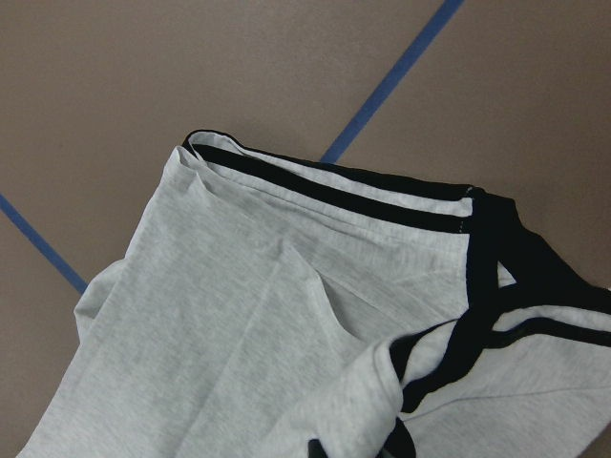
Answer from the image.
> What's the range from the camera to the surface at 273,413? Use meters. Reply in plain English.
The estimated depth of the surface at 273,413 from the camera is 0.299 meters.
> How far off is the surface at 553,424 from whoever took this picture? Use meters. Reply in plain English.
From the lens, the surface at 553,424 is about 0.252 meters away.
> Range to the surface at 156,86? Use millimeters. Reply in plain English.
The surface at 156,86 sits 339 millimeters from the camera.
